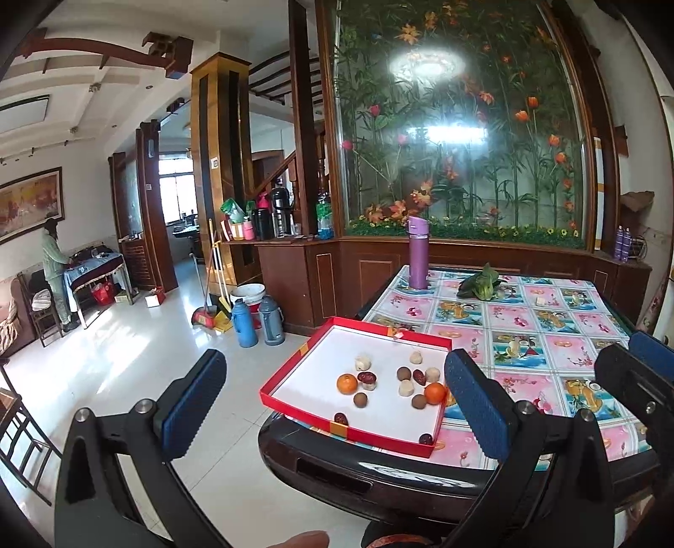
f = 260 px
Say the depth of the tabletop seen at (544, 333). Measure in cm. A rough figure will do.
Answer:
45cm
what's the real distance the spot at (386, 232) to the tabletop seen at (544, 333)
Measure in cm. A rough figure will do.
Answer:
128cm
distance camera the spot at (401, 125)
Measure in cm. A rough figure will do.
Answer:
140cm
